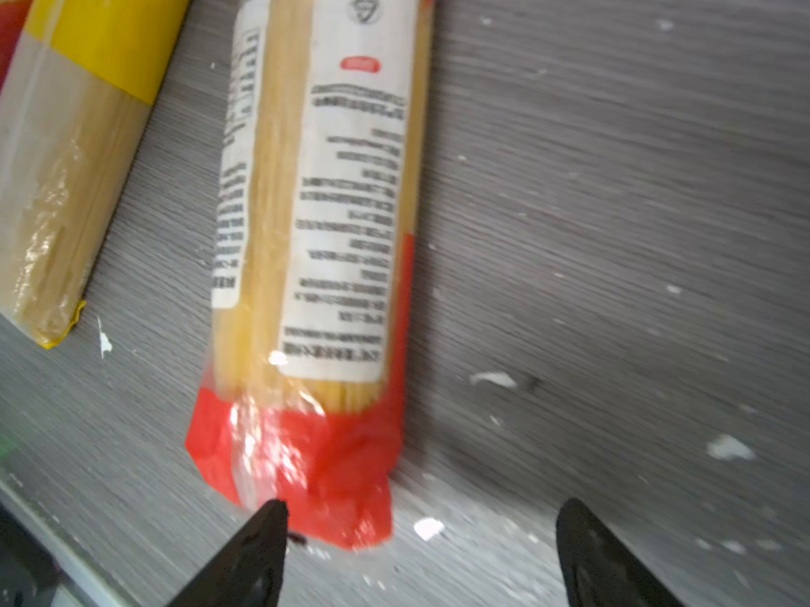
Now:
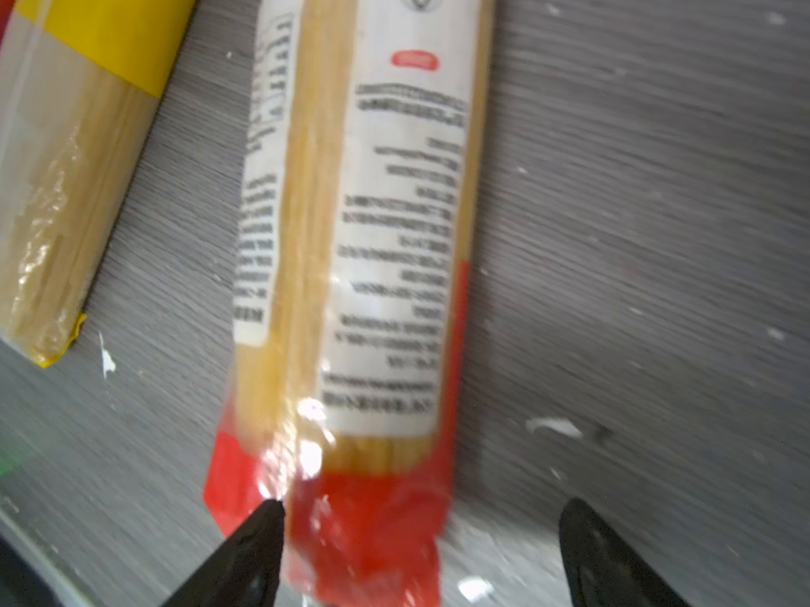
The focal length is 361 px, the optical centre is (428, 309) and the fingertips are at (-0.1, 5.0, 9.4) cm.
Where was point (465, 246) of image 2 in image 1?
[409, 221]
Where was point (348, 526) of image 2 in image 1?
[306, 460]
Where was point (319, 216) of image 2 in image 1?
[281, 196]
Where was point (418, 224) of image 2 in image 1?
[365, 200]
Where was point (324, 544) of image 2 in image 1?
[286, 475]
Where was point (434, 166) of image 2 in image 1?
[377, 152]
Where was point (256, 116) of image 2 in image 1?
[230, 115]
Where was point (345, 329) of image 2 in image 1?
[303, 289]
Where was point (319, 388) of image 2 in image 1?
[281, 340]
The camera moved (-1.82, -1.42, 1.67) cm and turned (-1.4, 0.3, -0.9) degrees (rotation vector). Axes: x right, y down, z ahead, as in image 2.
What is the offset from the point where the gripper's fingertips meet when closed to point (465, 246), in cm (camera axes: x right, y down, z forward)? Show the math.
Match in image 1: (409, 221)
Lens distortion: small
With the camera's turn undone = (409, 221) rotated by (1.4, -0.3, 0.9) degrees = (408, 211)
Parallax in x = 408 - 465 = -57 px
Pixels from centre = 408 - 428 = -20 px
Depth = (focal length * move right - pixels from centre * move ahead) / parallax = (361 * (-1.82) - (-20) * 1.67) / (-57) = (-657.02 - (-33.4)) / (-57) = -623.62 / (-57) = 10.9 cm
Right of the camera = (x - centre x) * depth / focal length = (465 - 428) * 10.9 / 361 = 1.1 cm
Down from the camera = (y - centre y) * depth / focal length = (246 - 309) * 10.9 / 361 = -1.9 cm
Offset = (right, down, depth) - fingertips = (1.1, -1.9, 10.9) - (-0.1, 5.0, 9.4) = (1.2, -6.9, 1.5) cm
Between the fingers? no
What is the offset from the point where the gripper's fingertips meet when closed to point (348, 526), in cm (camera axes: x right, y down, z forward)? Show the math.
Match in image 1: (306, 460)
Lens distortion: small
With the camera's turn undone = (306, 460) rotated by (1.4, -0.3, 0.9) degrees = (303, 448)
Parallax in y = 448 - 526 = -78 px
Pixels from centre = 448 - 309 = 139 px
Depth = (focal length * move down - pixels from centre * move ahead) / parallax = (361 * (-1.42) - 139 * 1.67) / (-78) = (-512.62 - 232.13) / (-78) = -744.75 / (-78) = 9.5 cm
Right of the camera ~ -2.1 cm
Down from the camera ~ 5.4 cm
Offset = (right, down, depth) - fingertips = (-2.1, 5.4, 9.5) - (-0.1, 5.0, 9.4) = (-2.0, 0.4, 0.1) cm
Between the fingers? maybe
